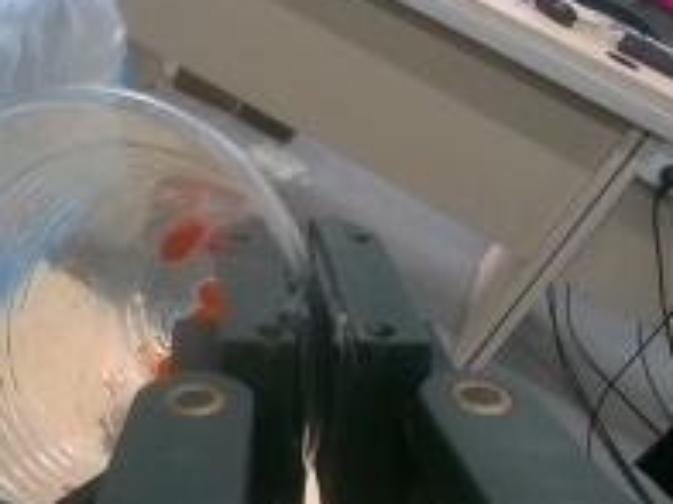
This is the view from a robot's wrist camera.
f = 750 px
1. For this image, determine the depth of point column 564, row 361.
Around 200.7 centimeters.
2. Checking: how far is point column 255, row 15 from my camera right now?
Around 154.3 centimeters.
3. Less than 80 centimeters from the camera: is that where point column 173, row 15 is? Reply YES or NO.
NO.
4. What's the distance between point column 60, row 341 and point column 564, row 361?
Around 196.5 centimeters.
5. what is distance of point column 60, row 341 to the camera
Around 16.1 centimeters.
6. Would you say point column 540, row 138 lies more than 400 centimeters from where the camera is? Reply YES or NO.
NO.
